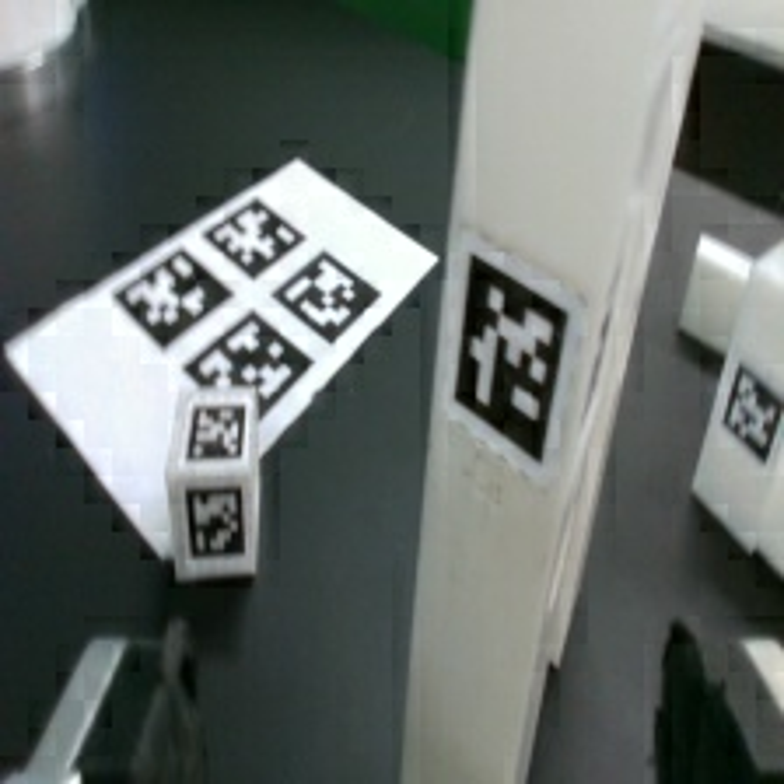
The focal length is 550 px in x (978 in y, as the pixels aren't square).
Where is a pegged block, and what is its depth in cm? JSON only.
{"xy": [215, 481], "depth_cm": 20.5}
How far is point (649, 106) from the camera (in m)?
0.088
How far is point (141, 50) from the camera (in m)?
0.523
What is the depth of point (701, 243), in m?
0.337
